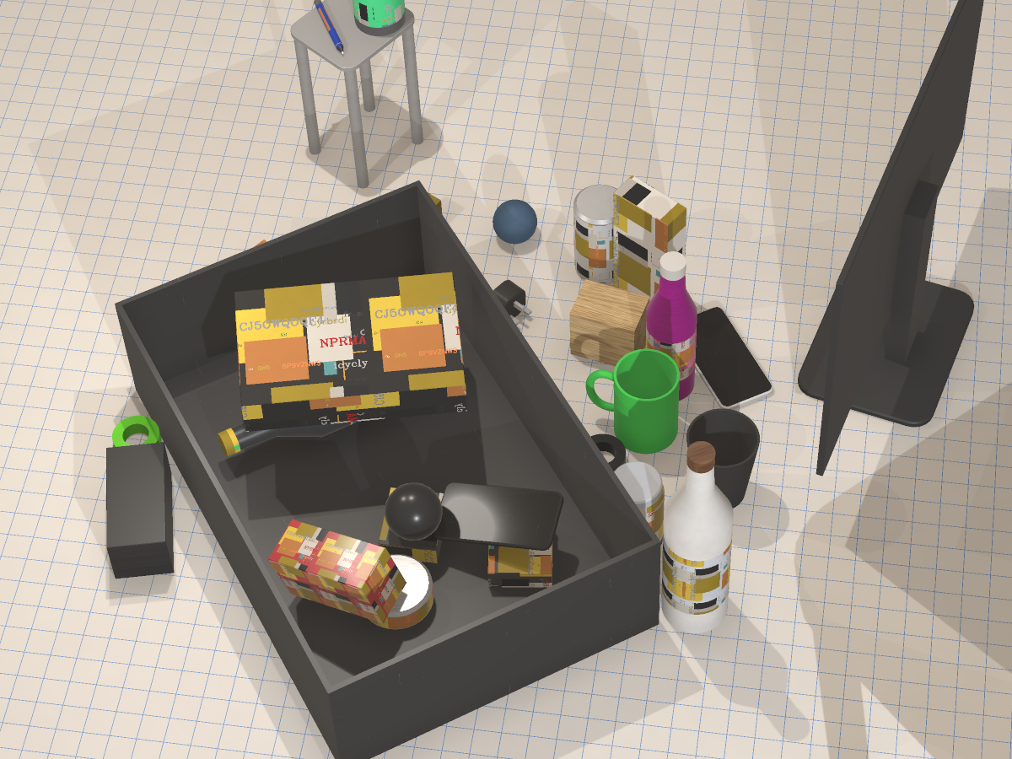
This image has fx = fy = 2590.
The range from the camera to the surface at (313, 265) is 10 feet.
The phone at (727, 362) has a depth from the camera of 10 feet.
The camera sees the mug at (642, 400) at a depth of 10 feet.
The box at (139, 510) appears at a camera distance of 10 feet.
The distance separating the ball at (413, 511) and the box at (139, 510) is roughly 1 foot.
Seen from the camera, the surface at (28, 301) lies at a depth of 11 feet.
